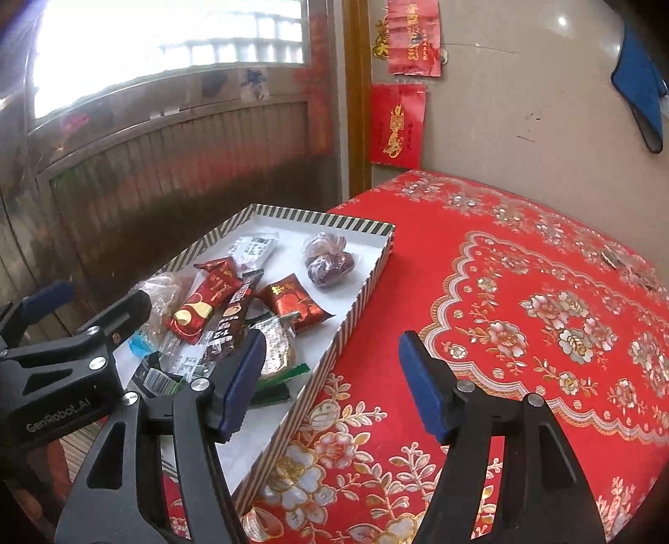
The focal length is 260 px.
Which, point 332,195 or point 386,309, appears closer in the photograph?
point 386,309

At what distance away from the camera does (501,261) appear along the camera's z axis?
300mm

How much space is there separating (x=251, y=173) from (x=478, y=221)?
0.473m

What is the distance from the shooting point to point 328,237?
28.6 centimetres

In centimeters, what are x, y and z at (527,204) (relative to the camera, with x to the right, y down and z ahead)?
(48.3, -17.0, 48.1)

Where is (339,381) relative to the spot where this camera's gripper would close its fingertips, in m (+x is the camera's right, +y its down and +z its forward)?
(0.005, 0.047, 0.060)

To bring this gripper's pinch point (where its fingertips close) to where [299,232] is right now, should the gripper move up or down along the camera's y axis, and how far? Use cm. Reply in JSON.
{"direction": "up", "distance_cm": 9.5}

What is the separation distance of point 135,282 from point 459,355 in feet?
1.698

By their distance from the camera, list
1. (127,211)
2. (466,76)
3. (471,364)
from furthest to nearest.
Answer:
(466,76)
(127,211)
(471,364)

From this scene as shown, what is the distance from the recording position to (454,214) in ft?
1.375

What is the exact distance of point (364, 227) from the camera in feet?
1.047

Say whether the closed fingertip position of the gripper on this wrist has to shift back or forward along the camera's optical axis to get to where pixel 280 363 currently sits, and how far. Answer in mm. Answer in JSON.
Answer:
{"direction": "forward", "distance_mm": 32}

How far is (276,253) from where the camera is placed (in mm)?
327

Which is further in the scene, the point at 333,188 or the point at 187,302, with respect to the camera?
the point at 333,188

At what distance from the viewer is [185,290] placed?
0.213 metres

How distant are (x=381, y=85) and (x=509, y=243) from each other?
1.936ft

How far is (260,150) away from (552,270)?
23.80 inches

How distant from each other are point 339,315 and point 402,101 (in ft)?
2.184

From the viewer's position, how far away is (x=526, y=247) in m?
0.329

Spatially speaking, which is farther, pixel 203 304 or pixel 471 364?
pixel 203 304

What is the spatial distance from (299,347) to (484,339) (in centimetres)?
17.2

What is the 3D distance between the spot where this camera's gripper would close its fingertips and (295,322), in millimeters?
85

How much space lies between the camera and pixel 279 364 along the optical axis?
161mm

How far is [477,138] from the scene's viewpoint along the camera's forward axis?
0.530 m

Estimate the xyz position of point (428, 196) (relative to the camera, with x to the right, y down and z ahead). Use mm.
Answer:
(199, -158, 483)

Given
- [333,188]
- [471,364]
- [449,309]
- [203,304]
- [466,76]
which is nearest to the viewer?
[471,364]

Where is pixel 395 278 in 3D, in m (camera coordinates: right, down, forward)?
(0.072, 0.006, 0.285)
